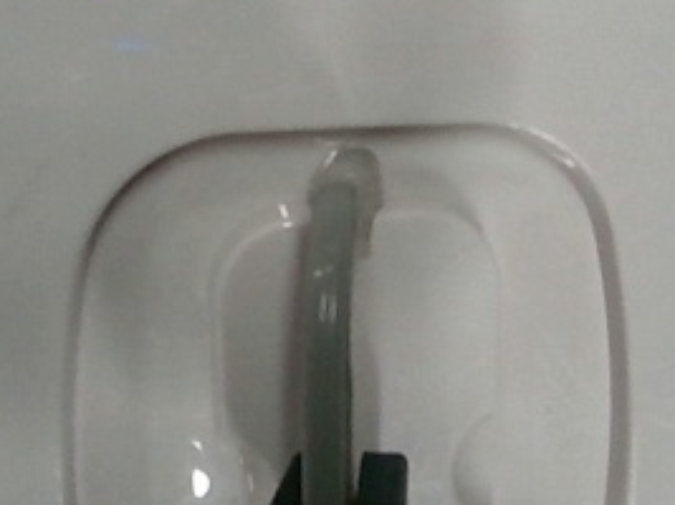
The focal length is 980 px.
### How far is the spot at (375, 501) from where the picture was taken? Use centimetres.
The depth is 14.7 centimetres.

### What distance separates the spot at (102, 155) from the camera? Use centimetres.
Estimated at 15.3 centimetres.

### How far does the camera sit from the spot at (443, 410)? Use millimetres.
The depth is 164 millimetres.

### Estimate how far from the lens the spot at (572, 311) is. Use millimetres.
Looks like 165 millimetres.

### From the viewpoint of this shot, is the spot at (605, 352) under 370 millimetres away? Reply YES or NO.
YES

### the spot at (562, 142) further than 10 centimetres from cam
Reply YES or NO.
YES

